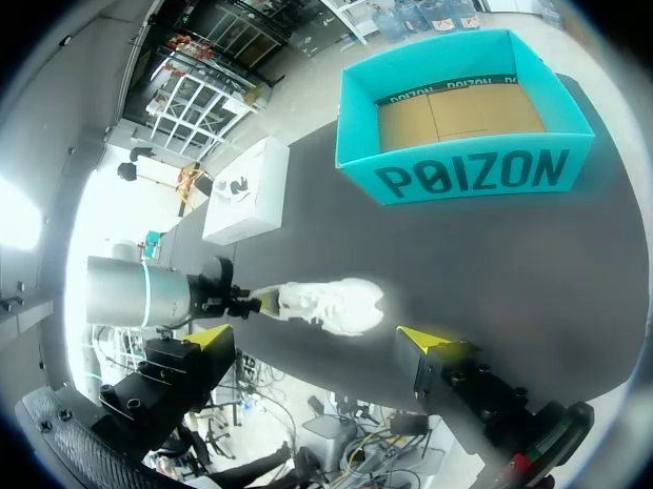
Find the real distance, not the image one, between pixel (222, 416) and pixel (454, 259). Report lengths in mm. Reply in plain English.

The distance from pixel (222, 416) to pixel (454, 259) is 3040 millimeters.

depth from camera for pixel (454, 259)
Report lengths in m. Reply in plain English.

Pixel (454, 259) appears at a camera distance of 0.330 meters.

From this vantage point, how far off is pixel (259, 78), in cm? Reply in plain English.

In camera coordinates, pixel (259, 78) has a depth of 280.1 centimeters.

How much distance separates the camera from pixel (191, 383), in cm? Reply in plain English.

The camera sees pixel (191, 383) at a depth of 6.2 centimeters.

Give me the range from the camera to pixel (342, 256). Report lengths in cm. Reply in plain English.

The range from the camera to pixel (342, 256) is 47.5 centimeters.

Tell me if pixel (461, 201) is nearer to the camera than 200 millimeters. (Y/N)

N

